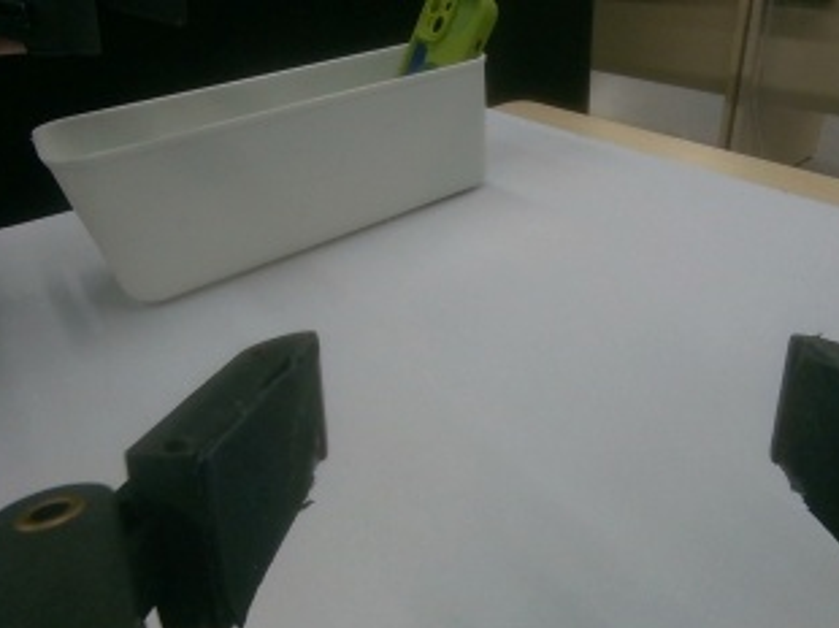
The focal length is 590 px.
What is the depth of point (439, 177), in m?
0.427
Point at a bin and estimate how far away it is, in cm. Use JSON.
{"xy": [274, 169], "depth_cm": 35.2}
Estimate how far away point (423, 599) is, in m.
0.194
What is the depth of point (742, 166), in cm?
50.4
